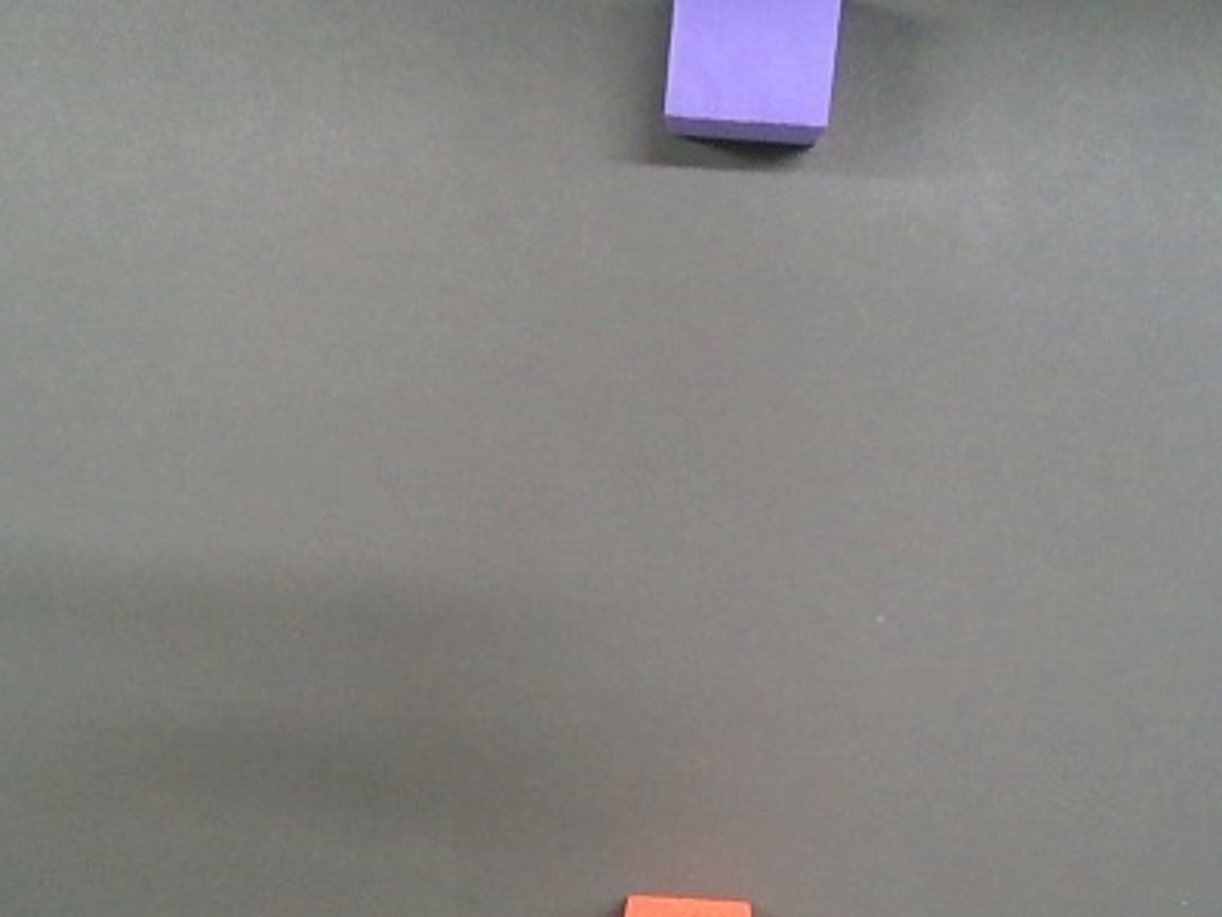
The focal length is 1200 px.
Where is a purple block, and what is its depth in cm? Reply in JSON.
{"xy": [758, 13], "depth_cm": 43.1}
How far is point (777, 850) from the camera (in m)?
0.574
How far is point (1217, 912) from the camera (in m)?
0.560
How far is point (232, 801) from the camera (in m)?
0.596
